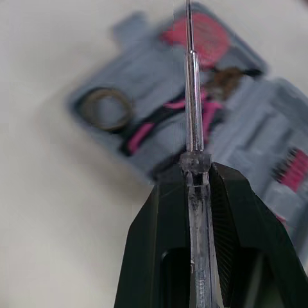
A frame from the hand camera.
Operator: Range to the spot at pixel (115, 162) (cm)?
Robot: 21.8
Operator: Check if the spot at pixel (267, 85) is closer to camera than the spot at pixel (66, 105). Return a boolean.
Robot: False
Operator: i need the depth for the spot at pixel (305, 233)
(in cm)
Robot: 24.3
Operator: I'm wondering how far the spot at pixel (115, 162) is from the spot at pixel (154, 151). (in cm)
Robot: 3.5
